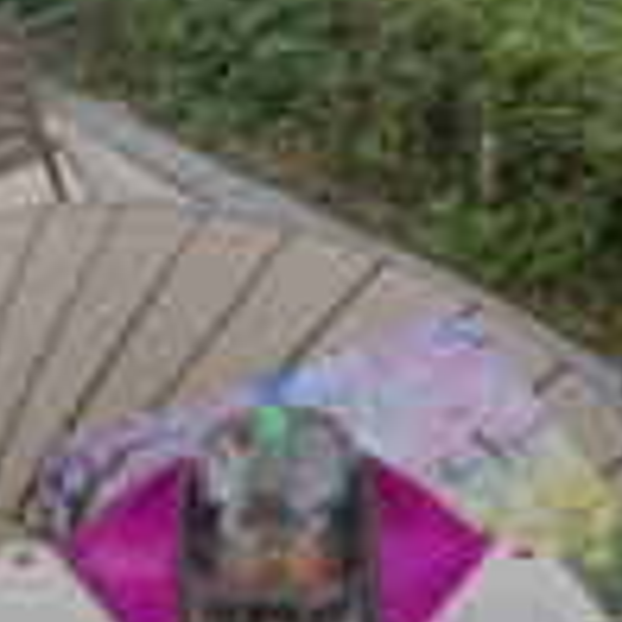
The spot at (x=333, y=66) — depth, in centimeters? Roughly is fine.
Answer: 174 cm.
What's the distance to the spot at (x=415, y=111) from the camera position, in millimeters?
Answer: 1585 mm.
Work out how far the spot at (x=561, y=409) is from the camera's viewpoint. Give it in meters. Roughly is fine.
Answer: 0.30 m.
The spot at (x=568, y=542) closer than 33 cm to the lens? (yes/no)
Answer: Yes.
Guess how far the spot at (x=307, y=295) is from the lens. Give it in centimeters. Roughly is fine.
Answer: 37 cm.
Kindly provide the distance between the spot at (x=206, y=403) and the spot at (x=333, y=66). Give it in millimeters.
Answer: 1679 mm.
